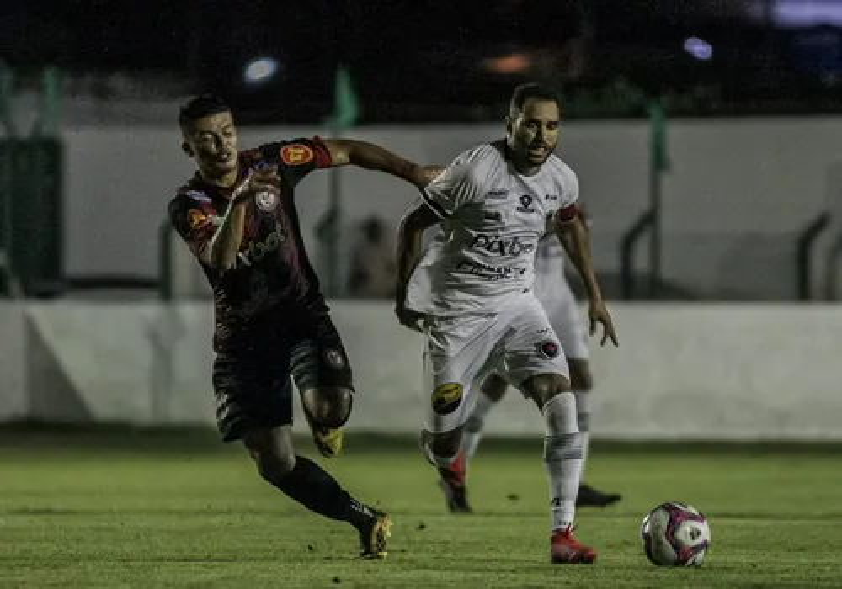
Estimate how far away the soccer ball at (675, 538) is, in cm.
1817.2
